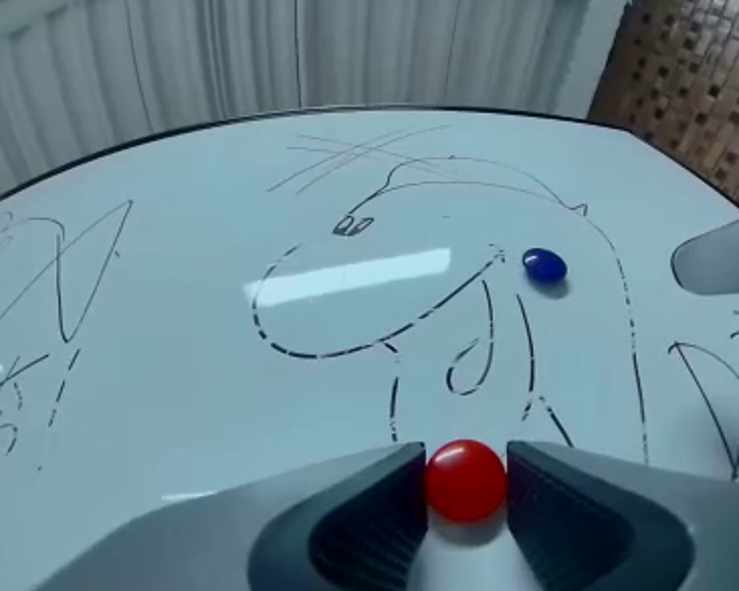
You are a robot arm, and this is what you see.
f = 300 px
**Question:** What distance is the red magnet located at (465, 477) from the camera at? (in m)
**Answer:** I'd estimate 0.102 m.

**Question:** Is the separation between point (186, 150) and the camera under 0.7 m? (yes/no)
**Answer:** yes

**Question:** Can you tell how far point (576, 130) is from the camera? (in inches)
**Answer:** It's roughly 15.3 in from the lens.

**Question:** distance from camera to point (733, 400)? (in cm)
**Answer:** Close to 8.9 cm.

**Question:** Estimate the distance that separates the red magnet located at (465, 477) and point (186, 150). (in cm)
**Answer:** It's about 40.6 cm.

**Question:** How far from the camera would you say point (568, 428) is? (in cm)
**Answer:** 10.4 cm.

